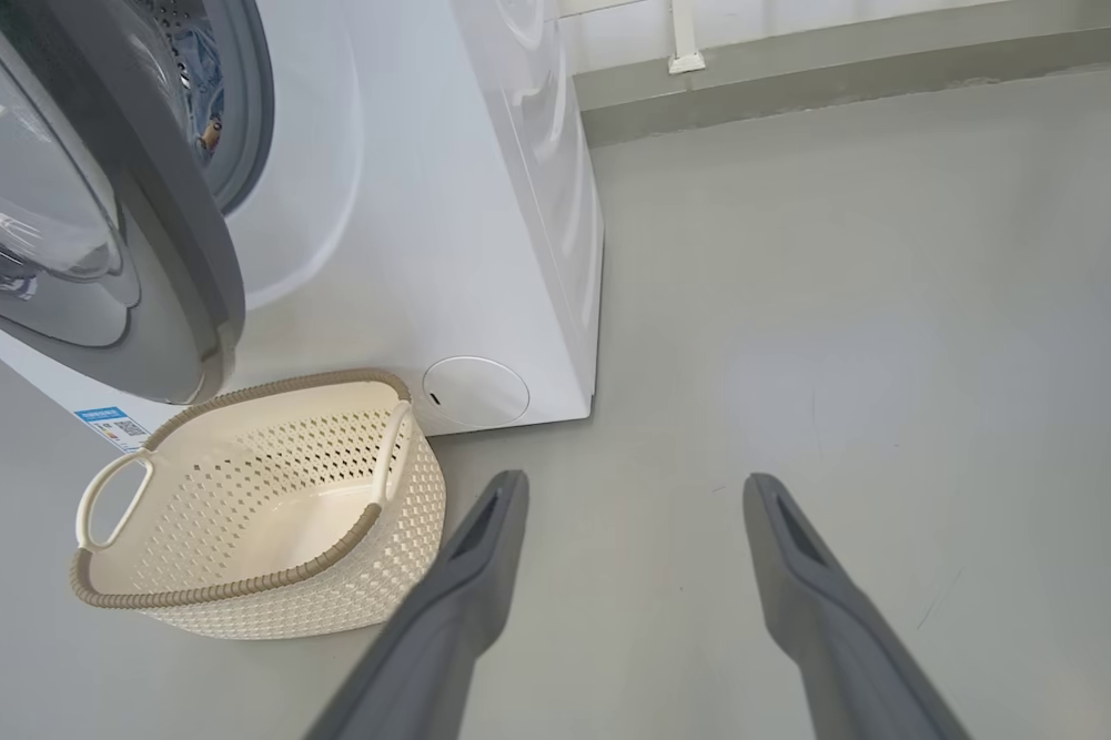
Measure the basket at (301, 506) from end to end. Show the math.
Real size ≈ 29.9 cm
Edge pixels: (78, 541), (444, 485)
Size in the image = √((444 − 78)² + (541 − 485)²) = 370 px
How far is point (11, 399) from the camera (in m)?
0.841
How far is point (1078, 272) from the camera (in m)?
0.597
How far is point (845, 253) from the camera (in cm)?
70.6
